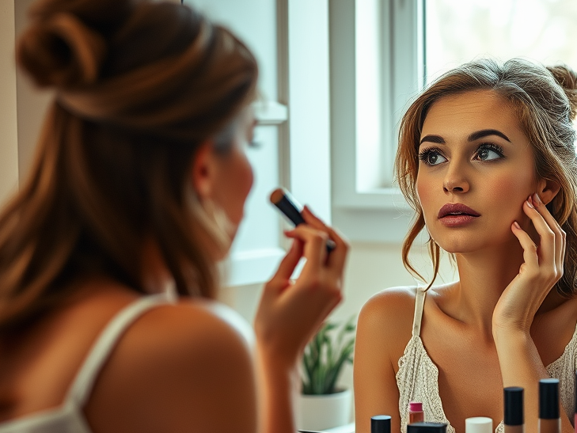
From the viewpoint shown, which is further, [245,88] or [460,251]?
[460,251]

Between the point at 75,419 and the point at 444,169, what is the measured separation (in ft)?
2.06

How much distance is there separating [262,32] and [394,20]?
0.24m

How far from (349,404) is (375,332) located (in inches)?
4.6

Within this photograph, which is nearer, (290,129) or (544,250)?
(544,250)

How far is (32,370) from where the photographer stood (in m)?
0.60

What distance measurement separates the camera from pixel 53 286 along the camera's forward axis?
610 mm

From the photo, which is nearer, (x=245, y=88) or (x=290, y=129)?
(x=245, y=88)

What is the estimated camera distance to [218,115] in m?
0.61

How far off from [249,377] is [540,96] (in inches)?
25.5

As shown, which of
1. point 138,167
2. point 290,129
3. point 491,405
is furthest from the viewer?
point 290,129

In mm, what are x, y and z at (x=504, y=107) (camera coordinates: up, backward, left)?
(134, -1057, -265)

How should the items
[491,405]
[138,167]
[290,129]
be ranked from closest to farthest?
1. [138,167]
2. [491,405]
3. [290,129]

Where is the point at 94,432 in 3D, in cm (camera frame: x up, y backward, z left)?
(-14, -57, 13)

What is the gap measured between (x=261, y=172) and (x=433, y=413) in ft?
1.32

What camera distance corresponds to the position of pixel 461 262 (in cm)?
113

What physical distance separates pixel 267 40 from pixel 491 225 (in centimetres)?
40

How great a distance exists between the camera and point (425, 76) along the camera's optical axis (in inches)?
52.1

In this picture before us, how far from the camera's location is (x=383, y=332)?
45.1 inches

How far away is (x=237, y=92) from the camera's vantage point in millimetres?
622

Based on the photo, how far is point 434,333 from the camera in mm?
1122

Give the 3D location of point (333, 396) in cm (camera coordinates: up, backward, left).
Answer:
(-25, -119, -6)

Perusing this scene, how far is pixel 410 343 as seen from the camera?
1118mm
